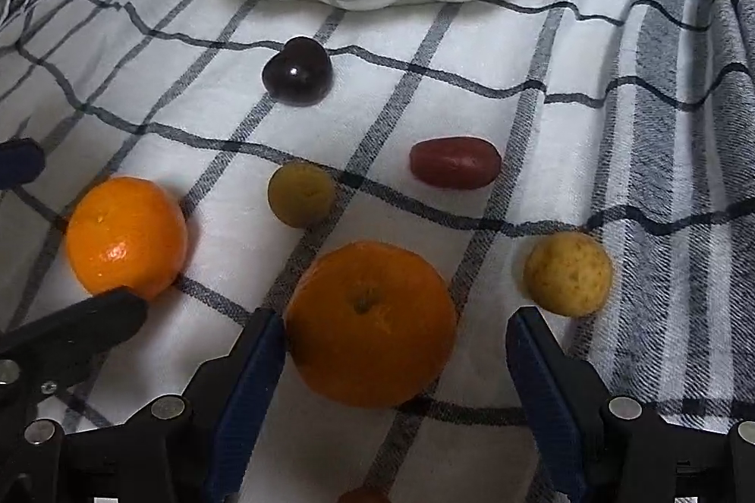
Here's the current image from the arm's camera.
Query: Would a person facing the camera see the red grape at pixel (454,161) to the right of the dark plum at pixel (296,70)?
Result: no
Query: Calling sorted(objects, key=lambda o: o.y) on pixel coordinates with y pointing down, which is last, the red grape at pixel (454,161) or the dark plum at pixel (296,70)?
Result: the red grape
Query: After mirroring the image horizontally, which of the two has the smaller x coordinate, the dark plum at pixel (296,70) or the red grape at pixel (454,161)?
Result: the red grape
Query: If the image is read out row by row starting from the top, is the red grape at pixel (454,161) reached after the dark plum at pixel (296,70)?
Result: yes
